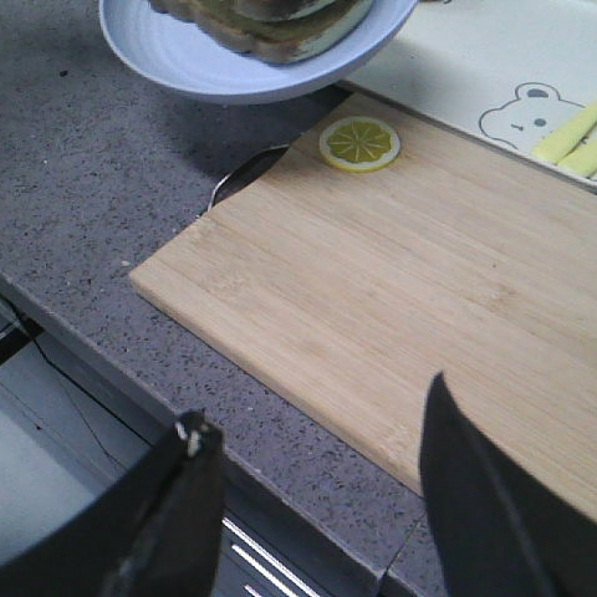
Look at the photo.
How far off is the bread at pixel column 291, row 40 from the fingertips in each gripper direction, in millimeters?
left 15, up 79, forward 341
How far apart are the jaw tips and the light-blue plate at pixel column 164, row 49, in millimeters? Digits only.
388
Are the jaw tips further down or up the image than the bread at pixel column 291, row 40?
down
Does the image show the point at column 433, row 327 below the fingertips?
no
